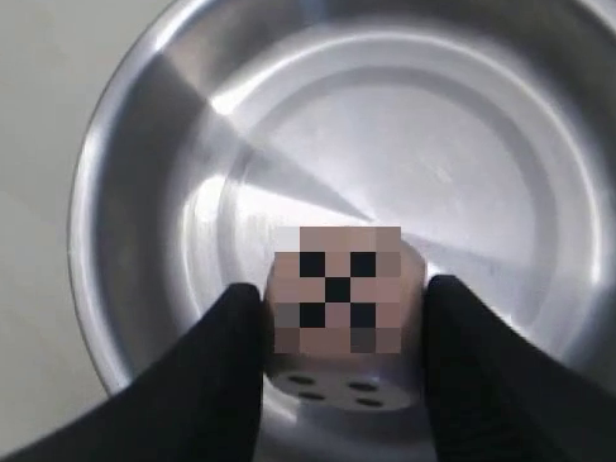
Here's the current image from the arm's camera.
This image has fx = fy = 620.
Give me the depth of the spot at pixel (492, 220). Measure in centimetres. It's about 21.1 cm away.
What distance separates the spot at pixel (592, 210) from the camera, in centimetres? It's about 20.0 cm away.
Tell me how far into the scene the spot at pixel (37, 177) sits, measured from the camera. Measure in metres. It's roughly 0.237 m from the lens.
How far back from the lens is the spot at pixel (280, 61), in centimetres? Looks like 22.3 cm.
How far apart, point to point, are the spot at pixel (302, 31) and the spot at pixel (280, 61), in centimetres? Straight line: 1.4 cm.
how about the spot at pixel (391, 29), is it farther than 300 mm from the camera No.
